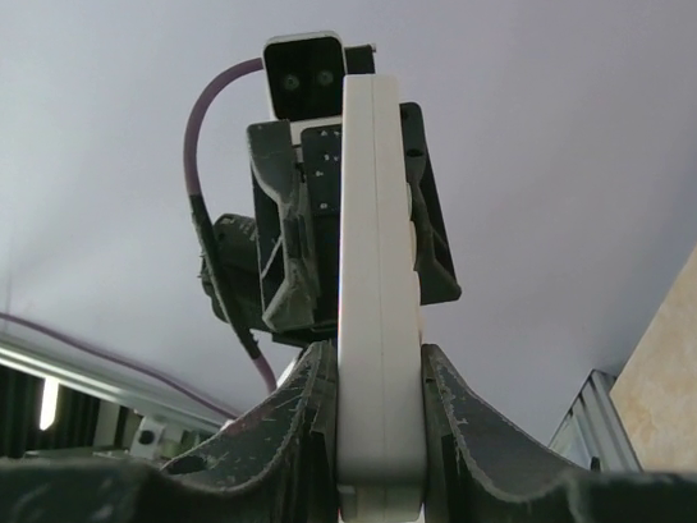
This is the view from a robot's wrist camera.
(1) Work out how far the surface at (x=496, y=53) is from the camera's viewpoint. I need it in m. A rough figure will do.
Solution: 0.62 m.
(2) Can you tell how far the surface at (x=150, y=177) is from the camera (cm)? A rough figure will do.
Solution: 75 cm.
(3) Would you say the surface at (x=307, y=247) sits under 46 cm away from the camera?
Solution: Yes.
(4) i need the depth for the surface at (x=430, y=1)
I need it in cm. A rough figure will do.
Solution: 61 cm.
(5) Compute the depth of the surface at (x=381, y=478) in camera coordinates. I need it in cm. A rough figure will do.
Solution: 11 cm.
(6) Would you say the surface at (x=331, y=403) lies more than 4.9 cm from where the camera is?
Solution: Yes.
